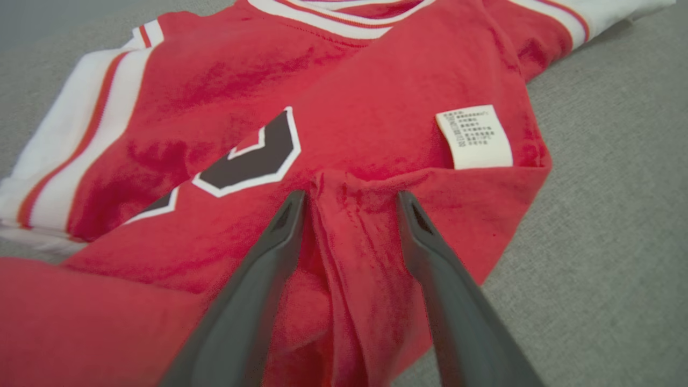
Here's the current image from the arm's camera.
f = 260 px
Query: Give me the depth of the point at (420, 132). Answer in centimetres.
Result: 11.6 centimetres
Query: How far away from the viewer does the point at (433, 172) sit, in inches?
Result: 4.2 inches
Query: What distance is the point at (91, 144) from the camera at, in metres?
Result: 0.100 metres
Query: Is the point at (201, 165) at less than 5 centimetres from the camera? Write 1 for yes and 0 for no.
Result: 0
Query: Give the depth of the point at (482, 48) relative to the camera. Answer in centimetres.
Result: 13.4 centimetres
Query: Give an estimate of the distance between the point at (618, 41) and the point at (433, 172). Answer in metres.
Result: 0.218 metres
